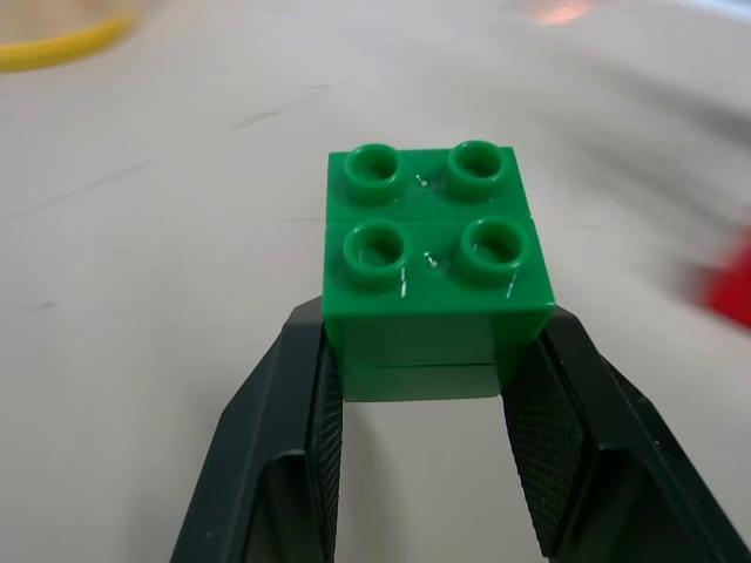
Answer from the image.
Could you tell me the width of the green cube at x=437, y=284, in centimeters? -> around 3.3 centimeters
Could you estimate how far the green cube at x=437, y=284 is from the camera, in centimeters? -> around 6.8 centimeters
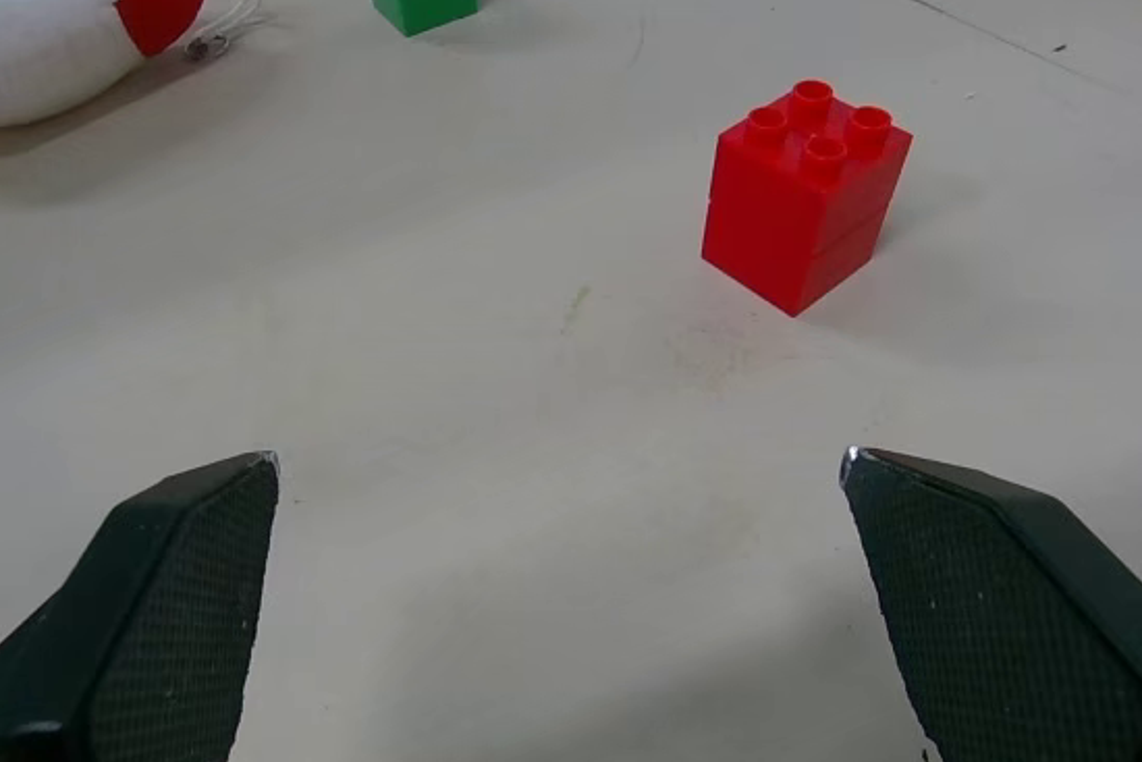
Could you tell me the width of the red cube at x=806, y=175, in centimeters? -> around 4.0 centimeters
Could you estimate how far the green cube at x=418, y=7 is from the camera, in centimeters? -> around 28.4 centimeters
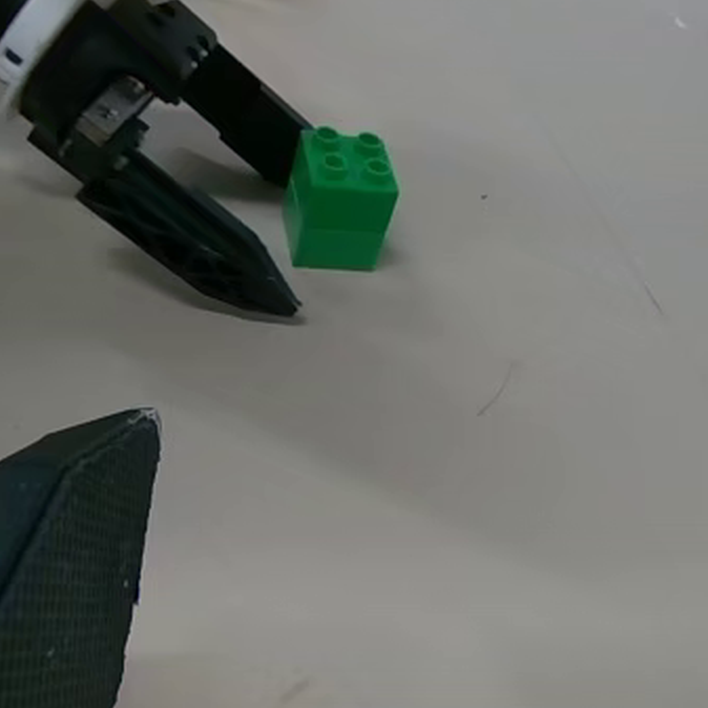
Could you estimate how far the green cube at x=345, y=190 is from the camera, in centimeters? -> around 27.4 centimeters
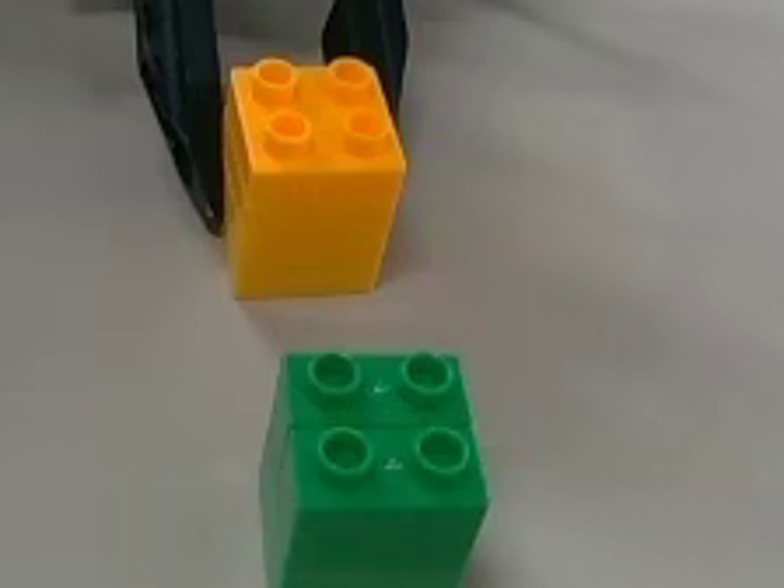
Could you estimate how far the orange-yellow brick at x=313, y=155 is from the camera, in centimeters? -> around 26.8 centimeters
